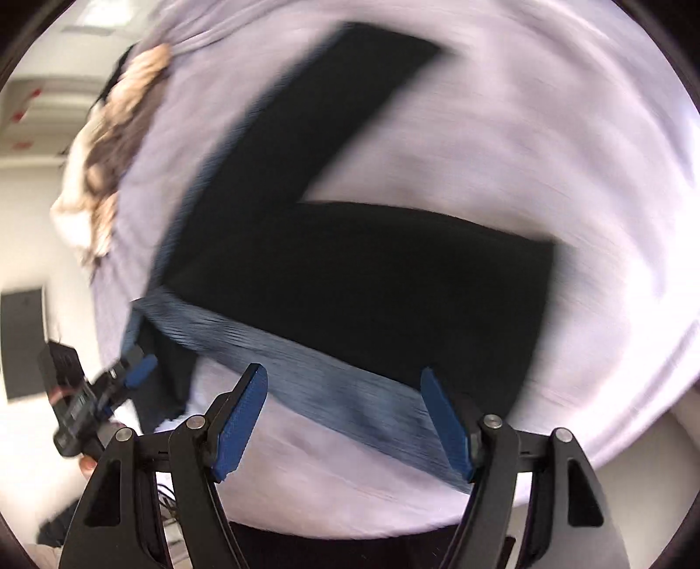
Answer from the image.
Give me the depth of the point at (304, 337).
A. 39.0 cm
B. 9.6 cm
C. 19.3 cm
C
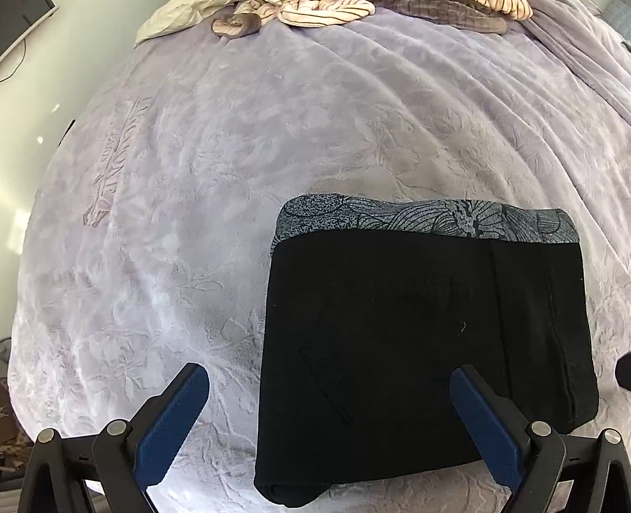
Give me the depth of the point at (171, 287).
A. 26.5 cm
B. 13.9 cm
A
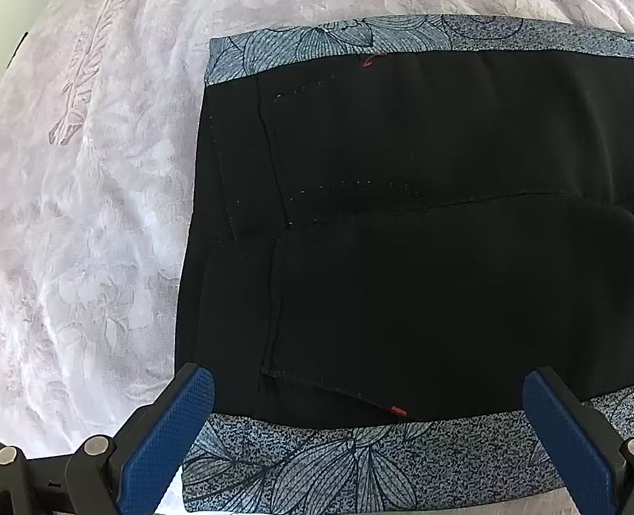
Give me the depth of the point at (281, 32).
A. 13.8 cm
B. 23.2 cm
B
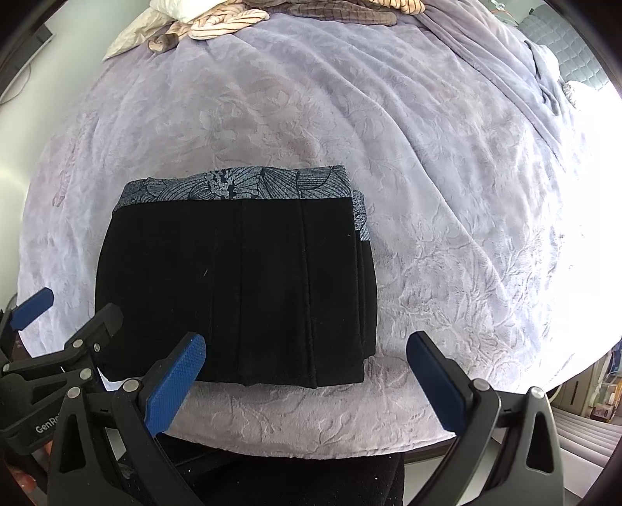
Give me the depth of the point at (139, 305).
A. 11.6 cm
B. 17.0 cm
B
